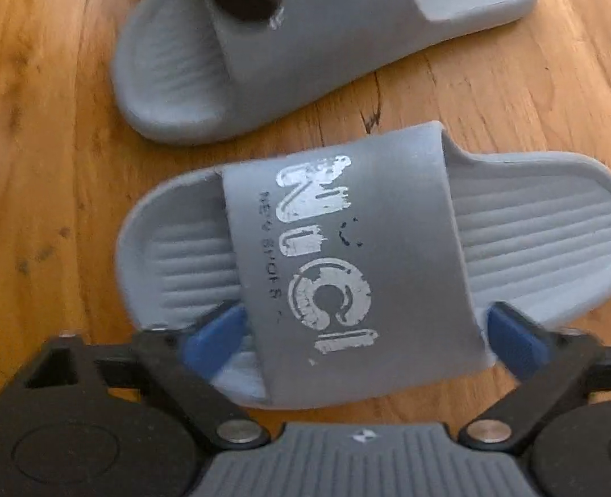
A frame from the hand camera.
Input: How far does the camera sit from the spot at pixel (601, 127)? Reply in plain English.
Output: The spot at pixel (601, 127) has a depth from the camera of 20.6 centimeters.
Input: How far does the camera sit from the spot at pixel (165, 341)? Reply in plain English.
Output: The spot at pixel (165, 341) has a depth from the camera of 9.3 centimeters.
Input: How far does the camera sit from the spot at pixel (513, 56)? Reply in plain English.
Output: The spot at pixel (513, 56) has a depth from the camera of 20.9 centimeters.
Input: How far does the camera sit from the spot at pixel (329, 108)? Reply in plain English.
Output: The spot at pixel (329, 108) has a depth from the camera of 20.6 centimeters.
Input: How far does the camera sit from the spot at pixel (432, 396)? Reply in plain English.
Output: The spot at pixel (432, 396) has a depth from the camera of 19.5 centimeters.
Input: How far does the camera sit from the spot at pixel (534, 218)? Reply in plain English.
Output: The spot at pixel (534, 218) has a depth from the camera of 17.4 centimeters.
